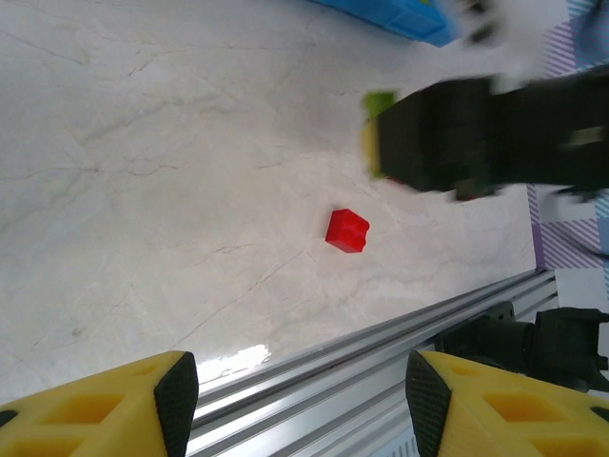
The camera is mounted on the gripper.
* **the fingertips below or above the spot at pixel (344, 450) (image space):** above
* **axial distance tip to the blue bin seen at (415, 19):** 37.9 cm
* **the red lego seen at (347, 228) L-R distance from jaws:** 4.4 cm to the right
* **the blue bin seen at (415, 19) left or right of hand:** right
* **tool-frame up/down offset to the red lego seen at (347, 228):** 7.6 cm down
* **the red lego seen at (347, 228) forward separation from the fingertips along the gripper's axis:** 23.7 cm
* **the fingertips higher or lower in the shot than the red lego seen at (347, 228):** lower
